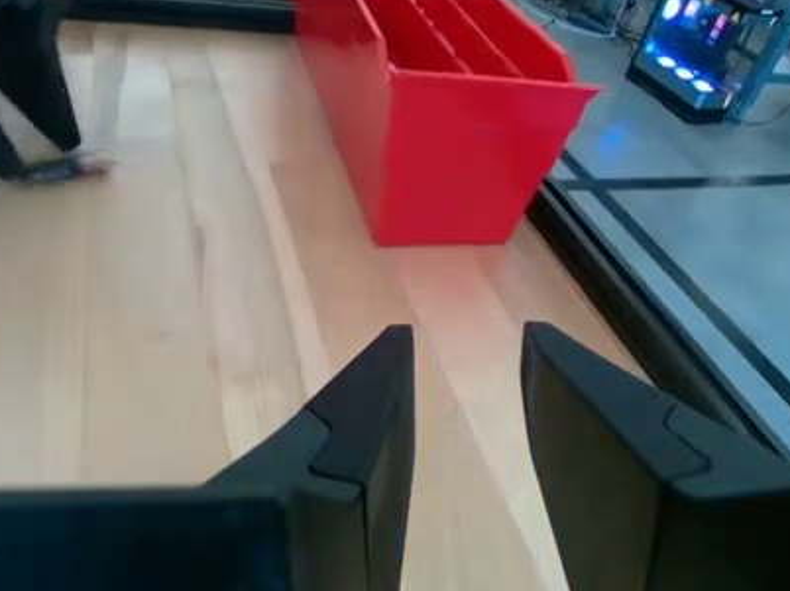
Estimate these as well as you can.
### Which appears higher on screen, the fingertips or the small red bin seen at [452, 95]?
the small red bin seen at [452, 95]

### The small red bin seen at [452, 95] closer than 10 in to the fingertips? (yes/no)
yes

